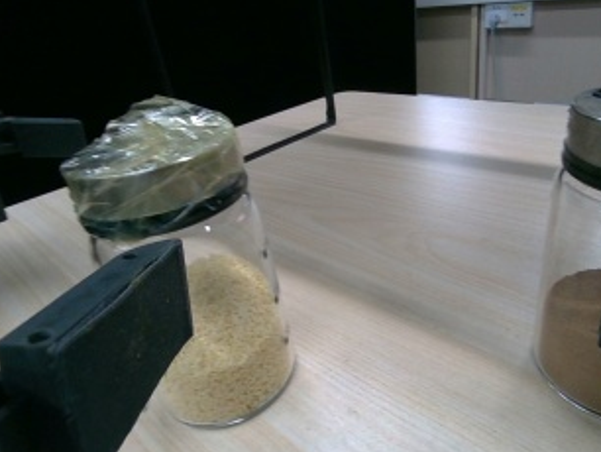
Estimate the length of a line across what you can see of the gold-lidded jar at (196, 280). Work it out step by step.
Real size ≈ 12.2 cm
Edges: (132, 107), (248, 418)
Size in the image = √((248 − 132)² + (418 − 107)²) = 332 px
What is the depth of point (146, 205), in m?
0.123
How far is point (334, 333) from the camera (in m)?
0.209
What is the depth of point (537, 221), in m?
0.280
